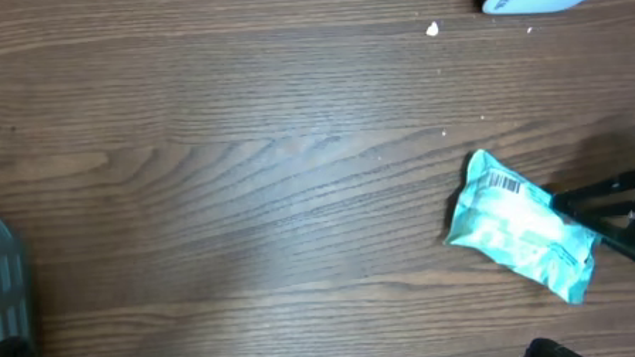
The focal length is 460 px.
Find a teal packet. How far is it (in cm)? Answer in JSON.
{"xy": [506, 223], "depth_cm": 37.3}
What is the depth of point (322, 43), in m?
0.382
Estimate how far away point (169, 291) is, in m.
0.367
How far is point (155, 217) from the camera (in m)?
0.367
